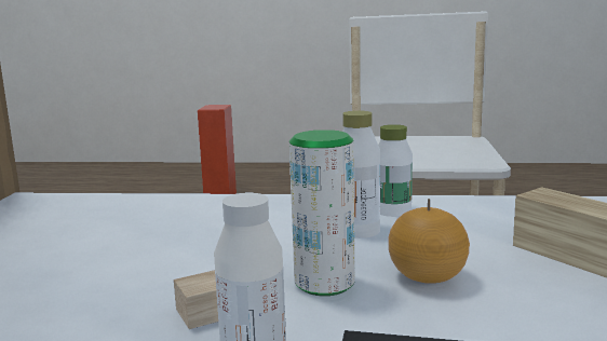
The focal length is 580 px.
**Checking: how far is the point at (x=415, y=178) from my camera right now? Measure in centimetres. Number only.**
155.1

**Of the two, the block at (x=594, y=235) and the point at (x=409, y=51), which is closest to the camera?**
block at (x=594, y=235)

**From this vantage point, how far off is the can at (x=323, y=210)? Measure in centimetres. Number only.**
47.2

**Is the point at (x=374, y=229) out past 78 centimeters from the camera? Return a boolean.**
false

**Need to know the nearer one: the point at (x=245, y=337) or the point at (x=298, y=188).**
point at (x=245, y=337)

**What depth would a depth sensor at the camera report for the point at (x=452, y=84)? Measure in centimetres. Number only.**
186.3

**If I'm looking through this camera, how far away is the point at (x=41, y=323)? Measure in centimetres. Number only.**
46.1

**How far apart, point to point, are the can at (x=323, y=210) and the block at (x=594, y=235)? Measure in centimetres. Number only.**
24.1

